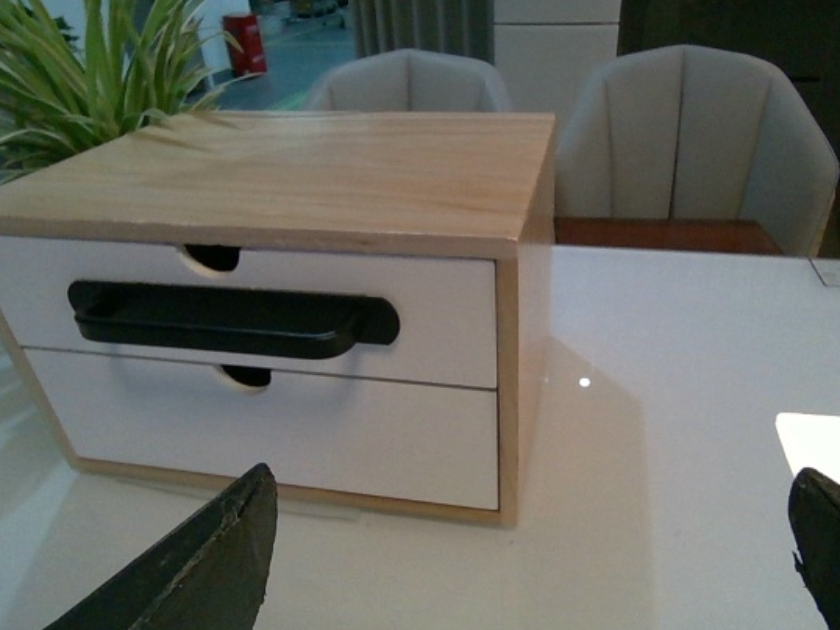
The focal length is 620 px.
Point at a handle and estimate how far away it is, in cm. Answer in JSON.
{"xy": [245, 321], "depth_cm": 33.5}
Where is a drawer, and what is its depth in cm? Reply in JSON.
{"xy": [405, 441], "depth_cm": 39.1}
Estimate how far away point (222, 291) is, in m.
0.35
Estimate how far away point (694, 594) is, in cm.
38.8
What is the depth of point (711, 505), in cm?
45.0
